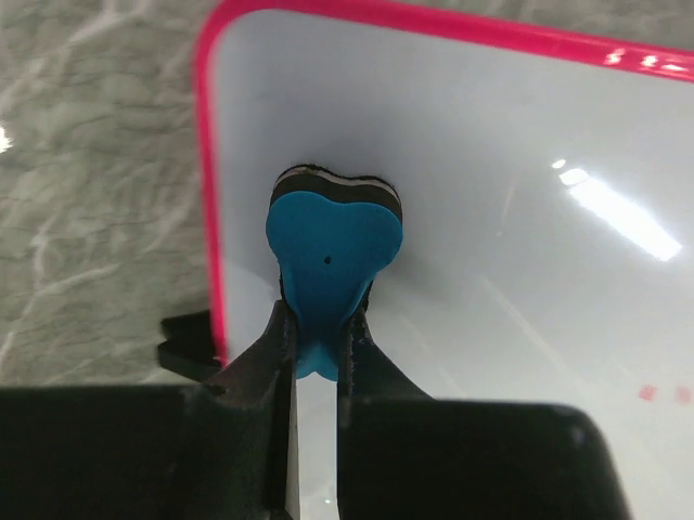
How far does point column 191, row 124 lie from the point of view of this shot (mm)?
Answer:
146 mm
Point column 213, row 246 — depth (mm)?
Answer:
157 mm
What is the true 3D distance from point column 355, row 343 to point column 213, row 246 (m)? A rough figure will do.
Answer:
0.08 m
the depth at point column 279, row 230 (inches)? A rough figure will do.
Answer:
4 in
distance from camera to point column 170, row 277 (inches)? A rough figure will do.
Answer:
7 in
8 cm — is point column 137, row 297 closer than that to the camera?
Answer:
nope
